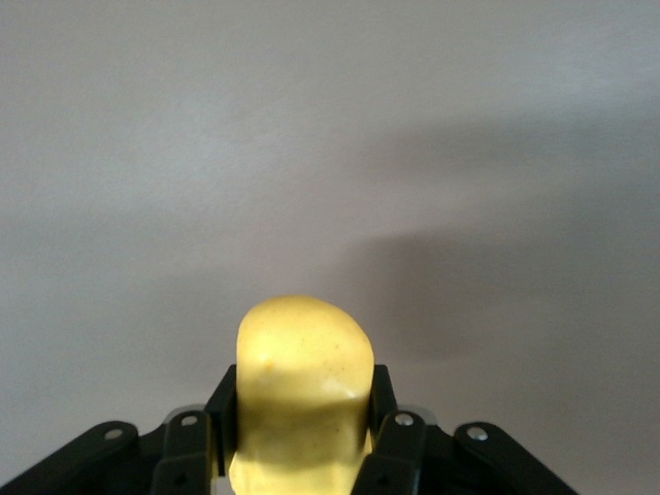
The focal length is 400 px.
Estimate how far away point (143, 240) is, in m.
0.287
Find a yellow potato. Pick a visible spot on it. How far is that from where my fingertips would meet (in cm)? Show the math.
Where the fingertips would meet: at (308, 403), depth ≈ 16.4 cm
Yellow potato: at (303, 353), depth ≈ 12.4 cm
Ahead = object depth - fingertip depth = 12.4 - 16.4 = -4.0 cm
Right of the fingertips ≈ 0.1 cm
Down from the fingertips ≈ -3.1 cm
Distance = sqrt(ahead^2 + right^2 + down^2) = sqrt((-4.0)^2 + 0.1^2 + (-3.1)^2) = 5.1 cm
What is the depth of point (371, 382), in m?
0.144
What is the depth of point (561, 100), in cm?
24.2
